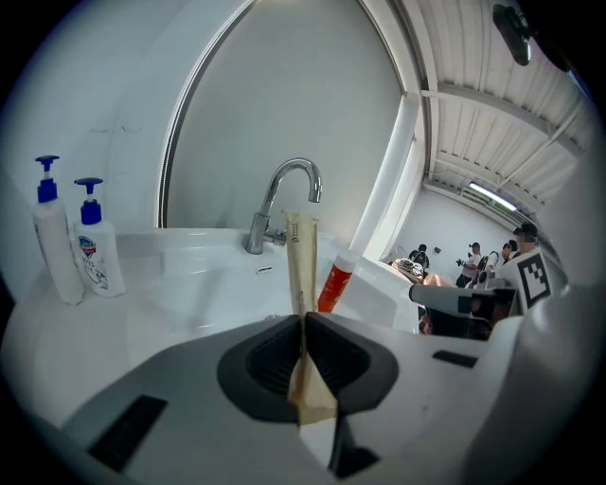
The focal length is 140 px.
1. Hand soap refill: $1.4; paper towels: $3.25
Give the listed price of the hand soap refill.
$1.4
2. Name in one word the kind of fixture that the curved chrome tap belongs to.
Sink
3. How far from the camera would you say point (x=388, y=288) is? No need to be exact.
47 centimetres or so.
4. Say the depth of the tube at pixel (x=334, y=287). No need to be exact.
It's about 38 centimetres away.
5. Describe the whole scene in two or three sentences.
A gripper with black jaws holds a flat, cream-coloured item in front of a white washbasin with a curved chrome tap. Two white pump bottles with blue tops stand on the left, and a red and white object rests near the basin. On the right, several people are in the background under a white ribbed ceiling with a lit strip light.
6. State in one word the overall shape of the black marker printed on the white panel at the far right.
Square
7. Which is at less depth: point (x=206, y=243) or point (x=372, y=149)?
It's point (x=206, y=243).
